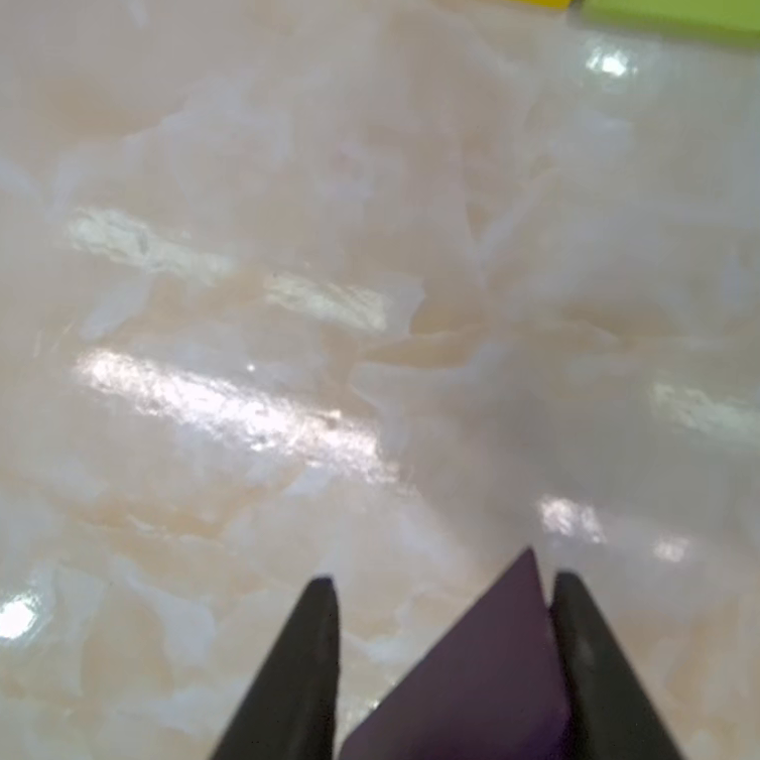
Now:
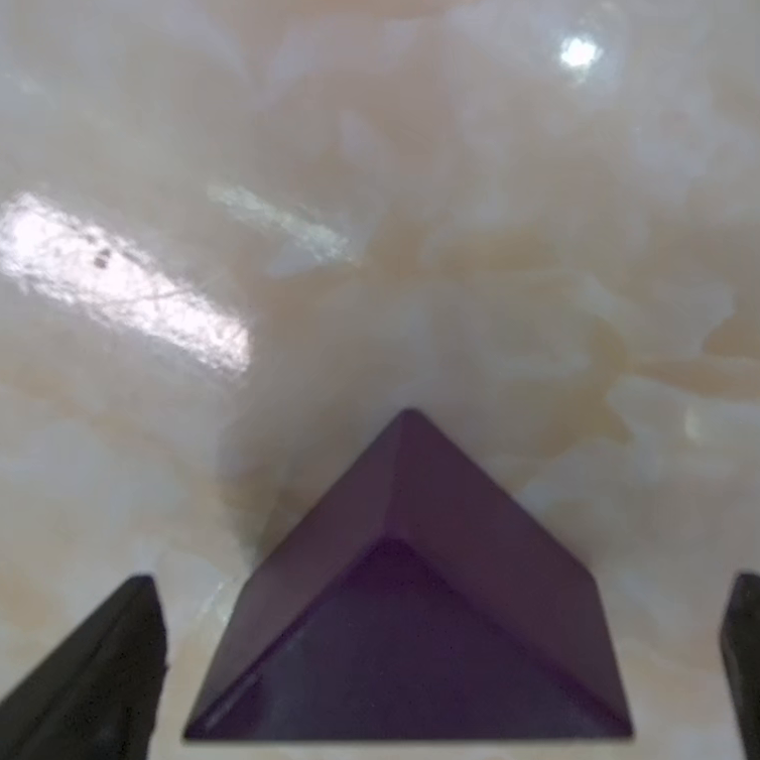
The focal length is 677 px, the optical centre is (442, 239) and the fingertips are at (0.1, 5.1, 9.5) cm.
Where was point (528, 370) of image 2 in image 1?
[284, 372]
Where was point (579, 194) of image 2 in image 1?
[285, 230]
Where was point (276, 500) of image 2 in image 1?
[125, 509]
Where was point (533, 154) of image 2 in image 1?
[245, 208]
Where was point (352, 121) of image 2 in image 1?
[116, 214]
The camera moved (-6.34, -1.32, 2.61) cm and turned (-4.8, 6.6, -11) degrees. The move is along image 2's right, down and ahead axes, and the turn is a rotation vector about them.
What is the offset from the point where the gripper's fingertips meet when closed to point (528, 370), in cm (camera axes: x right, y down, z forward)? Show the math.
Match in image 1: (284, 372)
Lens distortion: small
Corrected for the turn = (284, 372) rotated by (4.8, -6.6, 11) degrees = (184, 277)
Shift in x = 184 - 528 = -344 px
Pixels from centre = 184 - 442 = -258 px
Depth = (focal length × move right - pixels from centre × move ahead) / shift = (677 × (-6.34) - (-258) × 2.61) / (-344) = (-4292.18 - (-673.38)) / (-344) = -3618.8 / (-344) = 10.5 cm
Right of the camera = (x - centre x) × depth / focal length = (528 - 442) × 10.5 / 677 = 1.3 cm
Down from the camera = (y - centre y) × depth / focal length = (370 - 239) × 10.5 / 677 = 2.0 cm
From the fingertips = (right, down, depth) - fingertips = (1.3, 2.0, 10.5) - (0.1, 5.1, 9.5) = (1.2, -3.1, 1.0) cm
Would the fingertips close on that exact spot? no
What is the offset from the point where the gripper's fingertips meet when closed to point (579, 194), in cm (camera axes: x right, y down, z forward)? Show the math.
Match in image 1: (285, 230)
Lens distortion: small
Corrected for the turn = (285, 230) rotated by (4.8, -6.6, 11) degrees = (210, 133)
Shift in x = 210 - 579 = -369 px
Pixels from centre = 210 - 442 = -232 px
Depth = (focal length × move right - pixels from centre × move ahead) / shift = (677 × (-6.34) - (-232) × 2.61) / (-369) = (-4292.18 - (-605.52)) / (-369) = -3686.66 / (-369) = 10.0 cm
Right of the camera = (x - centre x) × depth / focal length = (579 - 442) × 10.0 / 677 = 2.0 cm
Down from the camera = (y - centre y) × depth / focal length = (194 - 239) × 10.0 / 677 = -0.7 cm
From the fingertips = (right, down, depth) - fingertips = (2.0, -0.7, 10.0) - (0.1, 5.1, 9.5) = (1.9, -5.8, 0.5) cm
Would the fingertips close on that exact spot? no
